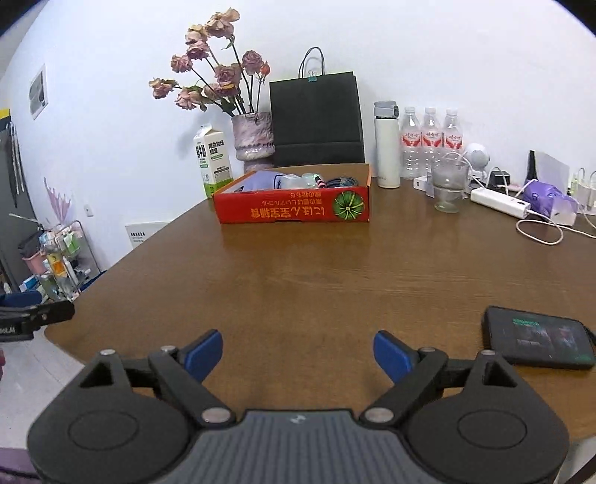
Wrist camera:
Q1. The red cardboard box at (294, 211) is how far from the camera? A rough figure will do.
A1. 53 centimetres

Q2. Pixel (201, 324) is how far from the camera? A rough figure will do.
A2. 32 centimetres

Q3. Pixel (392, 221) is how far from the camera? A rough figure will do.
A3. 51 centimetres

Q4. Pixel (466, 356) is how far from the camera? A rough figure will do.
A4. 23 centimetres

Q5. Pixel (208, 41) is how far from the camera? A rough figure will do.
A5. 69 centimetres

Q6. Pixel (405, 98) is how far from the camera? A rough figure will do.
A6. 66 centimetres

